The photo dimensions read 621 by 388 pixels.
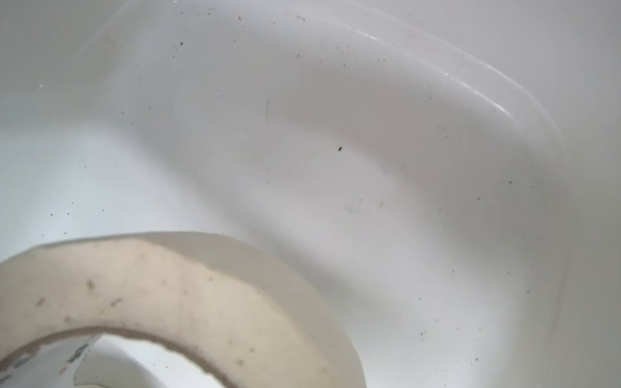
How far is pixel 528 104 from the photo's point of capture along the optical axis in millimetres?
208

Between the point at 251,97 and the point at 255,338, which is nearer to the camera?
the point at 255,338

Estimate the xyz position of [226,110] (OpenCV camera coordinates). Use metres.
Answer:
(-0.054, -0.049, 0.251)

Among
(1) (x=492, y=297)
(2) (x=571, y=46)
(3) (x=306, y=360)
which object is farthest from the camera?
(1) (x=492, y=297)

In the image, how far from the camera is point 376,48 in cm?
23.9

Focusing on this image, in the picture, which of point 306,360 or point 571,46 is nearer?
point 306,360

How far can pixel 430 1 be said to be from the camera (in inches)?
8.21

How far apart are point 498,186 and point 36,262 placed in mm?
209

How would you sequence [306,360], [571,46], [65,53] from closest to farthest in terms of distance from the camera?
[306,360] → [571,46] → [65,53]

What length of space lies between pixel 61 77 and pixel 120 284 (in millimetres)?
222

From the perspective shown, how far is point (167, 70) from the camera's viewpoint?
266 mm

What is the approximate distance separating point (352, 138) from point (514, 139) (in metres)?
0.09

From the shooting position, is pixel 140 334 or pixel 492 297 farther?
pixel 492 297

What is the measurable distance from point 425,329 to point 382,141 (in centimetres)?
10.6

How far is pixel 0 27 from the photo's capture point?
8.23 inches

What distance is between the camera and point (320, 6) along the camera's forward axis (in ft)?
0.82

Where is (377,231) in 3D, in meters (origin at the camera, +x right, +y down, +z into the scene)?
(0.040, 0.021, 0.216)

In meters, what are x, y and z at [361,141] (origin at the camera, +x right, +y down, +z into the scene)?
(0.032, -0.029, 0.229)

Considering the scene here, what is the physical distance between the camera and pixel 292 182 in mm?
232

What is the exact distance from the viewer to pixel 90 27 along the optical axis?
253 millimetres

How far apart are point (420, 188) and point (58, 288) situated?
181 millimetres

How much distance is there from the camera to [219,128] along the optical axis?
25.0 centimetres
